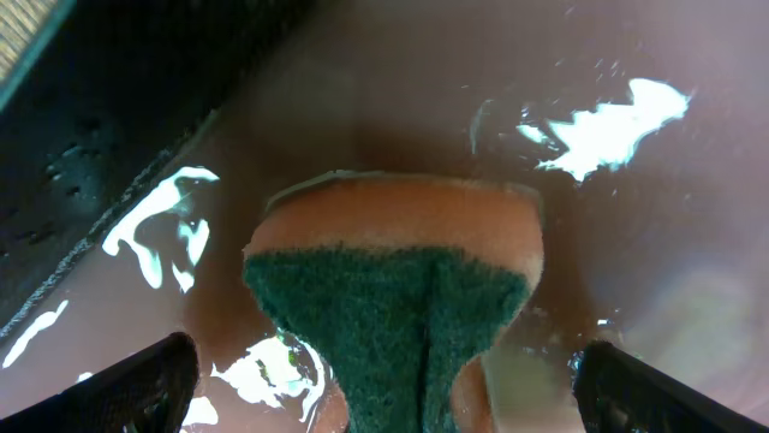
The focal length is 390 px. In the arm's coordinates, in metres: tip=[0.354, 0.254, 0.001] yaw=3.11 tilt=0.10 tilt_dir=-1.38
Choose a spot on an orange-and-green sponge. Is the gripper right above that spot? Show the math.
Orange-and-green sponge: pixel (397, 289)
Going straight down, the gripper lands at: (382, 355)
Offset right in the image ~ 0.003 m
Offset up in the image ~ 0.027 m
Image right, in the arm's axes = (cos(yaw), sin(yaw)) = (cos(3.11), sin(3.11)) = (-1.000, 0.032)
Image up, in the arm's axes = (-sin(yaw), cos(yaw)) = (-0.032, -1.000)
Move = offset right * image right + offset up * image up = 0.003 * (-1.000, 0.032) + 0.027 * (-0.032, -1.000) = (-0.004, -0.027) m
New position = tip + move = (0.354, 0.254) + (-0.004, -0.027) = (0.350, 0.227) m
Length of the move = sqrt((-0.004)**2 + (-0.027)**2) = 0.027 m
Lined up (within 0.02 m)? 0.027 >= 0.02, so no
